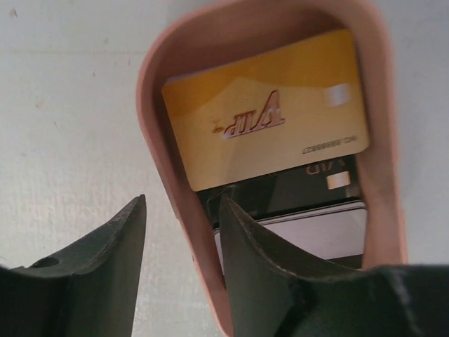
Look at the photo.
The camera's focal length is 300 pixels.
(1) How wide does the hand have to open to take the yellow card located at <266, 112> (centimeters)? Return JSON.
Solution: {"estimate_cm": 5.5}
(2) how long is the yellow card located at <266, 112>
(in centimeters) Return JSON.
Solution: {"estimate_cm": 8.8}
